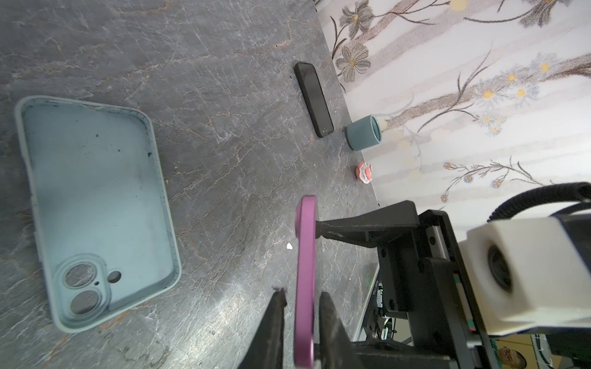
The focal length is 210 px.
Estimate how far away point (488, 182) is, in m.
0.579
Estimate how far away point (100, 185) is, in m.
0.159
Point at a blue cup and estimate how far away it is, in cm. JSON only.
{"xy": [364, 135], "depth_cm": 53.4}
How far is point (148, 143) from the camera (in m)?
0.190
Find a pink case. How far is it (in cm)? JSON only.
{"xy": [306, 209], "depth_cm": 9.9}
